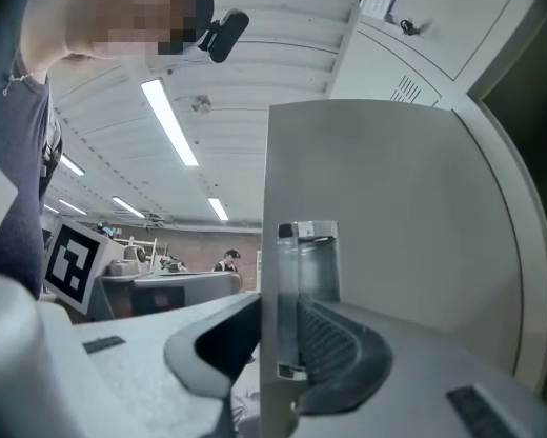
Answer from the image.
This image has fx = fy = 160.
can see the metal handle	true
